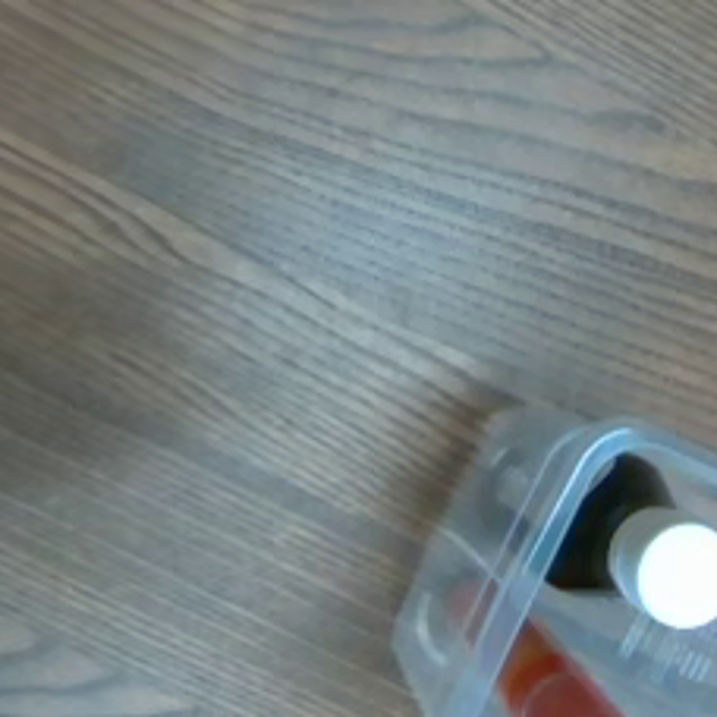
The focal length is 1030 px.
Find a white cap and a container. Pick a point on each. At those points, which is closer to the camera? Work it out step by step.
White cap: pixel (668, 551), depth ≈ 28.5 cm
Container: pixel (674, 677), depth ≈ 40.9 cm
Depths: 28.5 < 40.9
Answer: white cap
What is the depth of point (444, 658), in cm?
38.7
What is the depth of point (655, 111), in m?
0.402
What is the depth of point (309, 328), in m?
0.385
